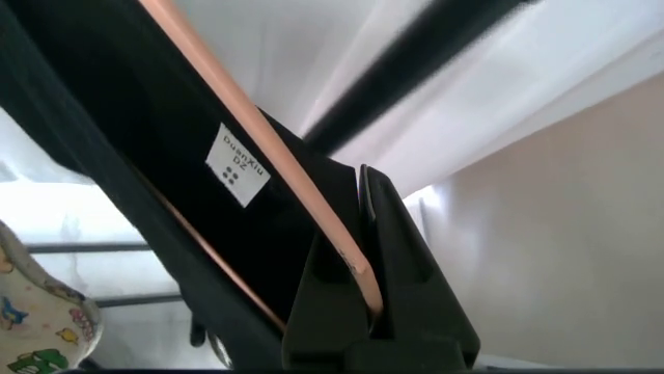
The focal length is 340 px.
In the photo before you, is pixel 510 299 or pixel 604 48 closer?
pixel 604 48

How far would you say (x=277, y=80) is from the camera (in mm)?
534

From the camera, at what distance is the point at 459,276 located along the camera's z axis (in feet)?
4.253

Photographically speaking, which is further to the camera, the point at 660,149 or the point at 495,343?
the point at 495,343

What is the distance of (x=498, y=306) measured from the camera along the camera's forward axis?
45.57 inches

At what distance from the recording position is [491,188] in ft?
3.899

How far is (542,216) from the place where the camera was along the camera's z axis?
1.043m

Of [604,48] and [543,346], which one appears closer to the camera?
[604,48]

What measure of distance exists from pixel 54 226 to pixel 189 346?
499 millimetres

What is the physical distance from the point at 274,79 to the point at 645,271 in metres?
1.007

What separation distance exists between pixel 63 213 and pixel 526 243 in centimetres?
138.8

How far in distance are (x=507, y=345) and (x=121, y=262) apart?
125.5 centimetres

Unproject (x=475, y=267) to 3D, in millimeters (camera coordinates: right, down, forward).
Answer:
(544, 302, 1237)

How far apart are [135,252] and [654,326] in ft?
4.557

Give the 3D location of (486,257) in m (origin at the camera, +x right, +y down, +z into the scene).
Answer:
(0.568, 0.257, 1.206)

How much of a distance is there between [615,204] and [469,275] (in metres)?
0.529

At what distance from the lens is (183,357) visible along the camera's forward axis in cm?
96.0

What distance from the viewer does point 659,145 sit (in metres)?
0.806

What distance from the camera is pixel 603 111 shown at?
89.8 cm

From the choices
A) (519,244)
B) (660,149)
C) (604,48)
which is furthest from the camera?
(519,244)

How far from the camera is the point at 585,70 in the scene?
55.4 centimetres

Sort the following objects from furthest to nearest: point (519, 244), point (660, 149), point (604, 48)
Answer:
point (519, 244) > point (660, 149) > point (604, 48)

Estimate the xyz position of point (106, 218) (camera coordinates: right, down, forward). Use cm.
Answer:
(-63.8, 9.4, 95.3)
